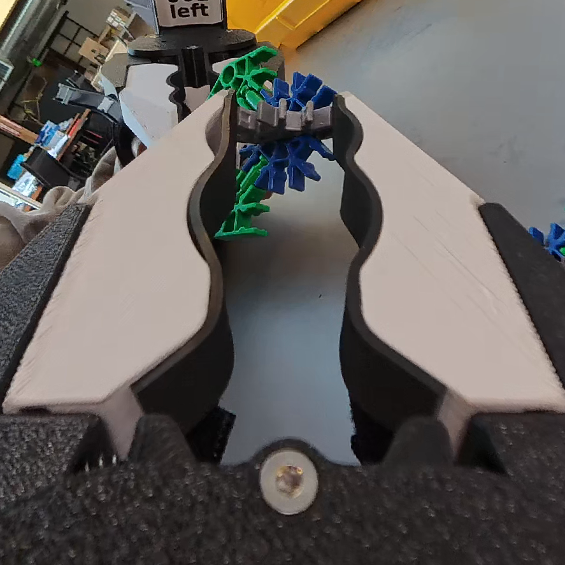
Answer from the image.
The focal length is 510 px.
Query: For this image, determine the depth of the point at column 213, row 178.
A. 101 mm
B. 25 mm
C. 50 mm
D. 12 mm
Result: A
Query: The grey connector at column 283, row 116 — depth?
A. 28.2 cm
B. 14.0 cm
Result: B
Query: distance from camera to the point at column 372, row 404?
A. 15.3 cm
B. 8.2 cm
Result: B
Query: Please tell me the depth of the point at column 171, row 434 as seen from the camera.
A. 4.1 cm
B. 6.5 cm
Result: B
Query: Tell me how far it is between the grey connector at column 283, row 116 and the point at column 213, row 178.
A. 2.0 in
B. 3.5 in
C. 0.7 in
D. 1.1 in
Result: A
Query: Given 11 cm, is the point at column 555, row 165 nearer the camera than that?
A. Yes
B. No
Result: B
